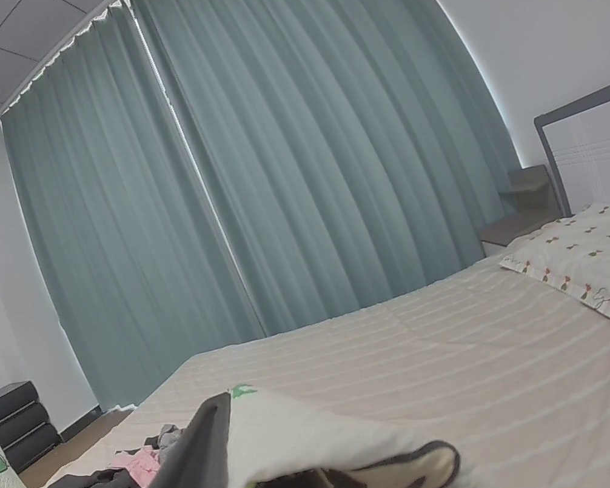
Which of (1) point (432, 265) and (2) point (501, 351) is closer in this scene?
(2) point (501, 351)

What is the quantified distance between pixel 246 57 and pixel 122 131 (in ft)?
3.06

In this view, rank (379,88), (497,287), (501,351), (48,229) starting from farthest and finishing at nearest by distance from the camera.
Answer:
1. (48,229)
2. (379,88)
3. (497,287)
4. (501,351)

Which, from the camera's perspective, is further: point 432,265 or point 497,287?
point 432,265

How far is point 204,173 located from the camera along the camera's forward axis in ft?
5.58

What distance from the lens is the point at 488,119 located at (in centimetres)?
150.2

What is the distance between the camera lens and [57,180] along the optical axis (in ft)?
6.08

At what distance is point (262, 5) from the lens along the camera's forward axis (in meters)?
1.52

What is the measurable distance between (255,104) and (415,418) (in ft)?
5.18

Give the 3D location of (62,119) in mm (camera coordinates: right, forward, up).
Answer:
(-1775, 1784, 957)

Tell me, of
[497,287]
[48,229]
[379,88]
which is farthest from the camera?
[48,229]

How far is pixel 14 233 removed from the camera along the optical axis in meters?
1.81

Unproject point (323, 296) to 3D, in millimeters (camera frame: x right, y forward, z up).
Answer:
(104, 1711, -280)

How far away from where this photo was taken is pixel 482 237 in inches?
62.55

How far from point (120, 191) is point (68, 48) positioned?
132.4 centimetres

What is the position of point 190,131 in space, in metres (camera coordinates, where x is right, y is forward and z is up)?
(-0.651, 1.681, 0.661)

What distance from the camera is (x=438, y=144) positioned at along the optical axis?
5.099 ft

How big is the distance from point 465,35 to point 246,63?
1.17 meters

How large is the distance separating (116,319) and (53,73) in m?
2.04

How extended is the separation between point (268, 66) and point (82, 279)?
1949mm

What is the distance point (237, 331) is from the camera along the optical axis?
5.868 feet

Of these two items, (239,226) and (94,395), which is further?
(94,395)

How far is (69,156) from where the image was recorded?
71.40 inches
